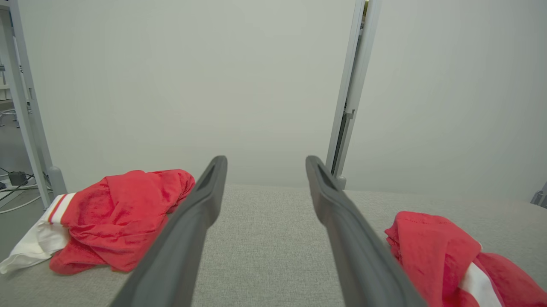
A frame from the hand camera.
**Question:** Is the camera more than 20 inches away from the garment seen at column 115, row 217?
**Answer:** No

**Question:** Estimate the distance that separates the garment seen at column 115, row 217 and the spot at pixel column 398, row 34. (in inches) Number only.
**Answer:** 33.6

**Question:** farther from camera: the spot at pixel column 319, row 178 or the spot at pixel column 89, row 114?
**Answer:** spot at pixel column 89, row 114

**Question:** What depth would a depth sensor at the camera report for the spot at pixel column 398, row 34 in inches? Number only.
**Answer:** 25.6

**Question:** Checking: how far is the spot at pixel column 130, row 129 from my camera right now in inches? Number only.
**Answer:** 26.8

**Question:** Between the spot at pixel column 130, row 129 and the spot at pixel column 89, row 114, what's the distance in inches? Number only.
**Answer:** 5.1

